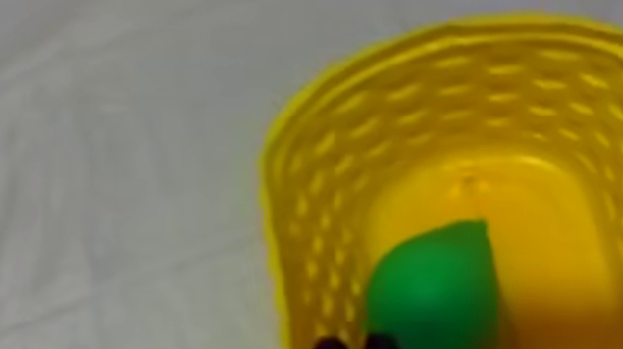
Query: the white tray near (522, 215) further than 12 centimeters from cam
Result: no white tray in view
Query: Give the pixel coordinates of the yellow basket.
Result: (303, 168)
Query: How far does pixel (490, 90) sit from pixel (486, 213)?
Result: 6.9 centimeters
